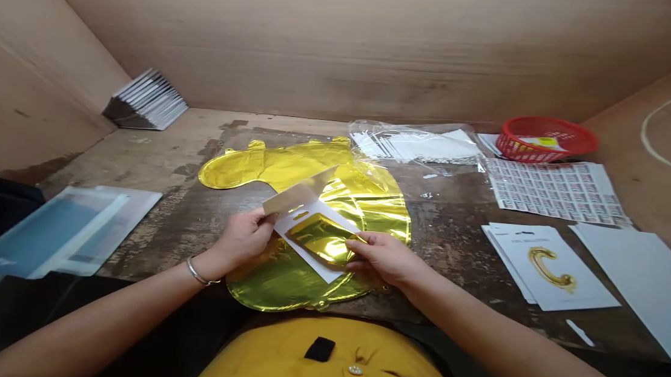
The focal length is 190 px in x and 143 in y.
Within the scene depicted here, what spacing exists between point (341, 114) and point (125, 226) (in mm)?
593

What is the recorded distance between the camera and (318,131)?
531 mm

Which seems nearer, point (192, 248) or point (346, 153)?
point (192, 248)

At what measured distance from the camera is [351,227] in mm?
338

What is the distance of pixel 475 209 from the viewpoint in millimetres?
416

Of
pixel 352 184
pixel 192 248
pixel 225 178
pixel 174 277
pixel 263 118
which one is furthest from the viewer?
pixel 263 118

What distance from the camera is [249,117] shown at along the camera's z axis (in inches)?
21.39

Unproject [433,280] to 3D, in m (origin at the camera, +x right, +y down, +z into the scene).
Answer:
(0.108, 0.136, 0.223)

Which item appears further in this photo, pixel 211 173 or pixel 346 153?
pixel 346 153

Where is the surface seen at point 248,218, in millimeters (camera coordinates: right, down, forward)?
(-120, 55, 248)

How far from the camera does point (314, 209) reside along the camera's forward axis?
14.04 inches

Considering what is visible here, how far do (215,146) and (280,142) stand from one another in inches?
6.43

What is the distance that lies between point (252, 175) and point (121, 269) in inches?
11.74

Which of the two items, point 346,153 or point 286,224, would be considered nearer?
point 286,224

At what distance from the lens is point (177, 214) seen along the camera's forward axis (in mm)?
319

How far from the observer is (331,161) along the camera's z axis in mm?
448

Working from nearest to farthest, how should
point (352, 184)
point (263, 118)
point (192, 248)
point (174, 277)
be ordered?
point (174, 277)
point (192, 248)
point (352, 184)
point (263, 118)

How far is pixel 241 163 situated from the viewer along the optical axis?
1.385 feet

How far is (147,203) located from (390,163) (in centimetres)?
51.8

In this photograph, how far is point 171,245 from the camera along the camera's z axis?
0.916ft

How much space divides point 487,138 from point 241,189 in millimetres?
657

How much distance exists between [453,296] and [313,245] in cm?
18.3

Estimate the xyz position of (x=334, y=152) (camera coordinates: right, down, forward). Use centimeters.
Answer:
(-0.6, -11.4, 47.2)
